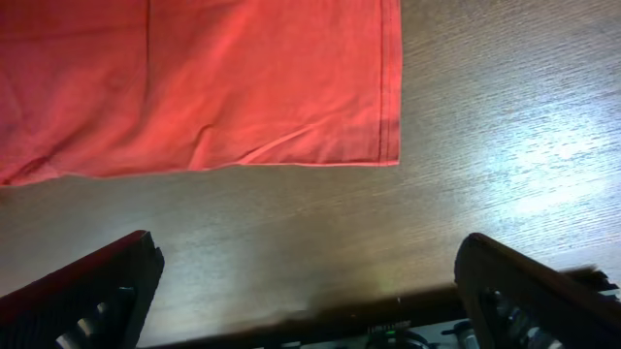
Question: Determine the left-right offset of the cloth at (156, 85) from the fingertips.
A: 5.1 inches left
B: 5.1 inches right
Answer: A: 5.1 inches left

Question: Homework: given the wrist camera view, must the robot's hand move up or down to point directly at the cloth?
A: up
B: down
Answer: A: up

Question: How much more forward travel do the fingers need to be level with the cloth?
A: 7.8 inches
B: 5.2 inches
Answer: A: 7.8 inches

